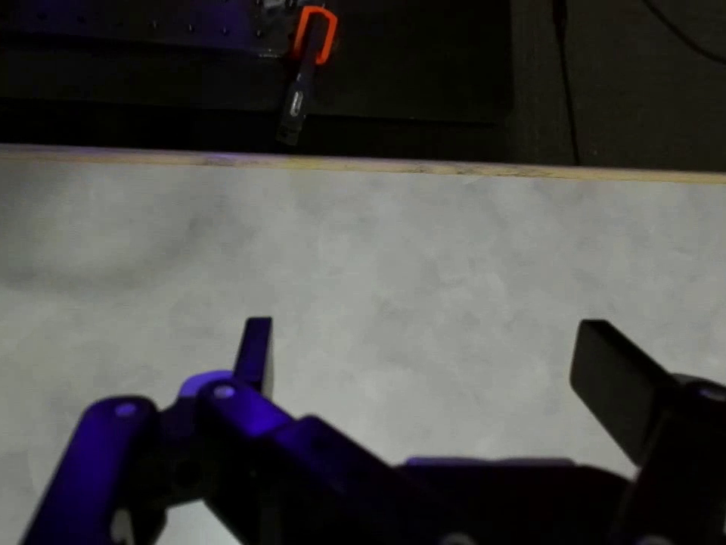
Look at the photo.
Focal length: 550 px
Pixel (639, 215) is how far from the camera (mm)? 487
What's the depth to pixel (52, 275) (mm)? 356
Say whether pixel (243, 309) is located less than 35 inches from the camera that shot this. Yes.
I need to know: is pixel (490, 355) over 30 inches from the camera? No.
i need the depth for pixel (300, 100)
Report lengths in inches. 15.7
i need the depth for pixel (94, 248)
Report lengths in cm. 36.5
